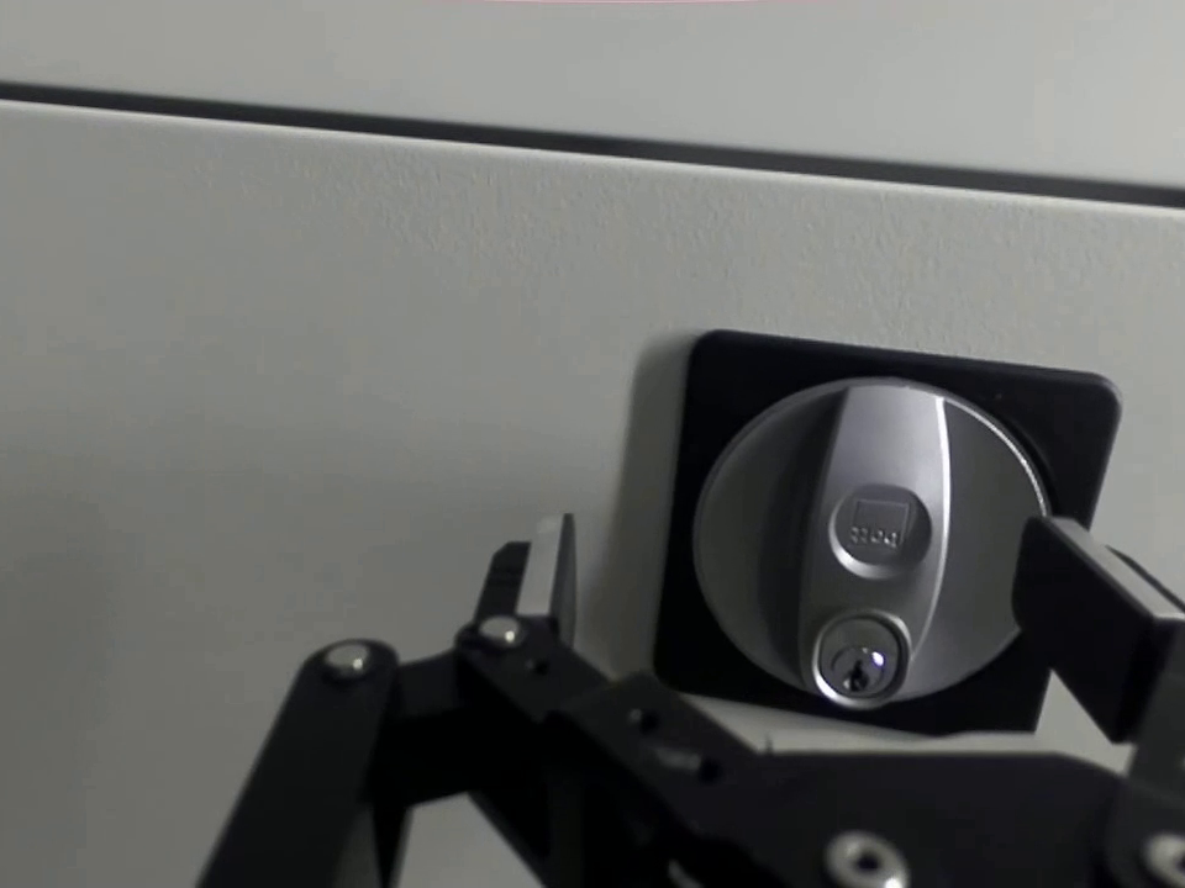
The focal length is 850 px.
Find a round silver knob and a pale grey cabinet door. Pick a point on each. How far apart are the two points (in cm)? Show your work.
Round silver knob: at (886, 463), depth ≈ 18.0 cm
Pale grey cabinet door: at (220, 370), depth ≈ 21.6 cm
Gap in the image plane ≈ 16.1 cm
Depth gap = 21.6 − 18.0 = 3.6 cm
Straight-line distance = √(gap in the image plane² + depth gap²) = √(16.1² + 3.6²) = 16.5 cm
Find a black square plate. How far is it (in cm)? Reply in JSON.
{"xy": [1054, 401], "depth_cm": 18.1}
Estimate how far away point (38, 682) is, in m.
0.243
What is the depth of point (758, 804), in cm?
7.7
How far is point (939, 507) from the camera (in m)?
0.179
